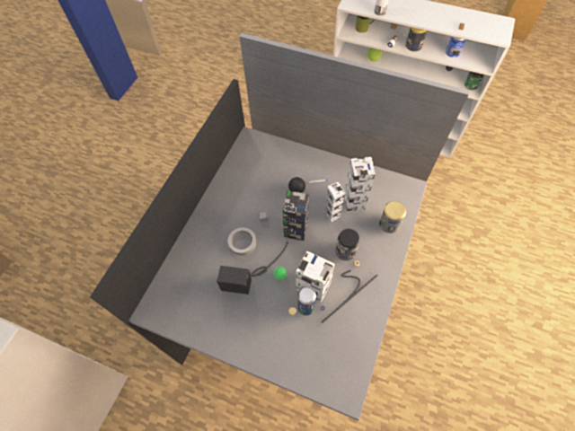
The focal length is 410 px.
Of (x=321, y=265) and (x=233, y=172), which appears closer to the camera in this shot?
(x=321, y=265)

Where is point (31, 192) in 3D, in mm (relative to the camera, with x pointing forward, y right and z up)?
(2529, -1566, 140)

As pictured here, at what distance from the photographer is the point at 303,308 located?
128.6cm

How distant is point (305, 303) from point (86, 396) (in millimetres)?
1086

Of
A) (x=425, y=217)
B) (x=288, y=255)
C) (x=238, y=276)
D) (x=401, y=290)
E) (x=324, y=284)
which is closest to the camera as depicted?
(x=324, y=284)

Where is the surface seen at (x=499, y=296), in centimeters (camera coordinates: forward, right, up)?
(215.2, 110.3, -42.4)

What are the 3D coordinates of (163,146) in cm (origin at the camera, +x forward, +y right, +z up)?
(268.8, -81.0, 44.7)

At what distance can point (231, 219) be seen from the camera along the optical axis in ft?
5.04

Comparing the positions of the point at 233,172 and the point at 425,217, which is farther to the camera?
the point at 425,217

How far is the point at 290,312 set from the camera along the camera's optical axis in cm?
135.8

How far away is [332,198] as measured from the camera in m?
1.39

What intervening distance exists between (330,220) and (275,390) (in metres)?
0.94

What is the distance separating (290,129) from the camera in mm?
1817

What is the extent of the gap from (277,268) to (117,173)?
1638 mm

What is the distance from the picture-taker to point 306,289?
1257 millimetres

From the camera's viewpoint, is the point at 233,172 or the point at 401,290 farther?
the point at 401,290

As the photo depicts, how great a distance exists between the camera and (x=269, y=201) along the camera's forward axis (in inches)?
61.91

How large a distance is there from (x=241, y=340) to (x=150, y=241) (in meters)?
0.43

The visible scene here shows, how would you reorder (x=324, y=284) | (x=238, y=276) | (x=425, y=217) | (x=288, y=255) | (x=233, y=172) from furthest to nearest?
(x=425, y=217) → (x=233, y=172) → (x=288, y=255) → (x=238, y=276) → (x=324, y=284)

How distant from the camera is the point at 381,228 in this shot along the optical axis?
4.911 ft

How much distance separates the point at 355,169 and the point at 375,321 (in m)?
0.50

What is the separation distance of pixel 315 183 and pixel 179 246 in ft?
1.86

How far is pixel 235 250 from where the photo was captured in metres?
1.45
